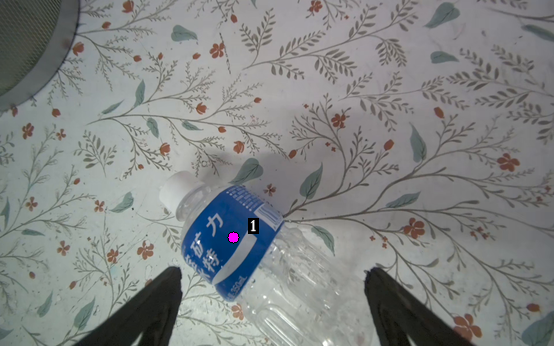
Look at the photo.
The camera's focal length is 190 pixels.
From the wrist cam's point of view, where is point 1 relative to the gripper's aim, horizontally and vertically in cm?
left by 2.6 cm, up by 0.1 cm
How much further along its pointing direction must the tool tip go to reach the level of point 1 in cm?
2.6 cm
